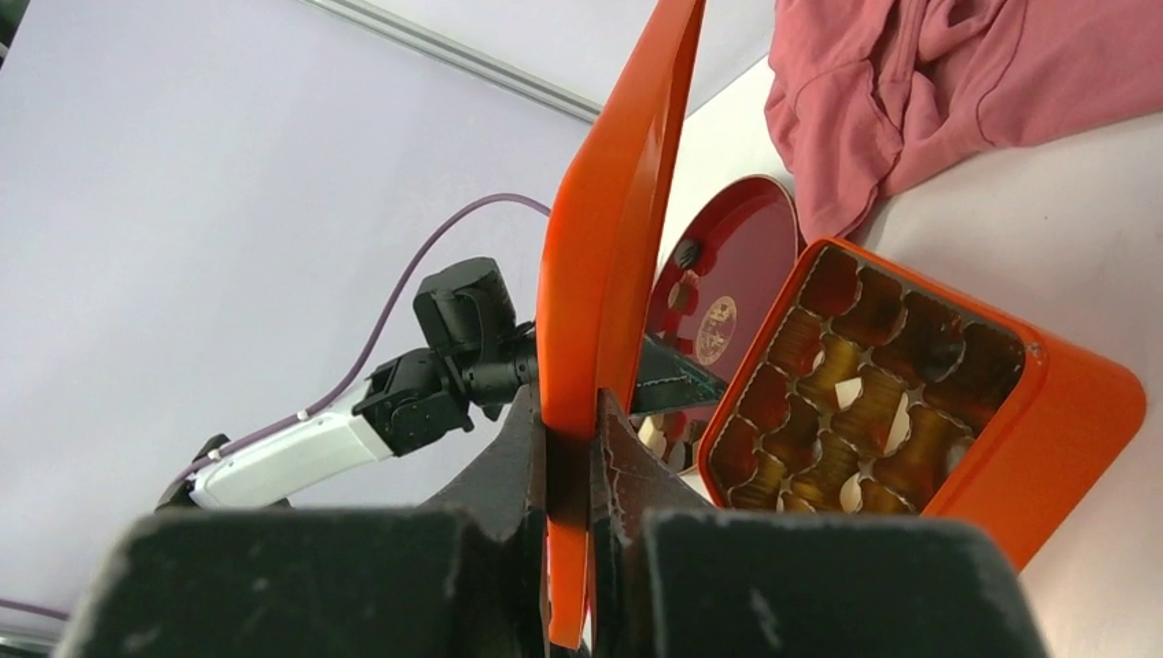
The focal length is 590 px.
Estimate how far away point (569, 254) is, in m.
0.096
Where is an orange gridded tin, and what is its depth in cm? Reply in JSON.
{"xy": [909, 405], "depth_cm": 30.4}
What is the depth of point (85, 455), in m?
0.839
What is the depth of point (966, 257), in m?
0.330
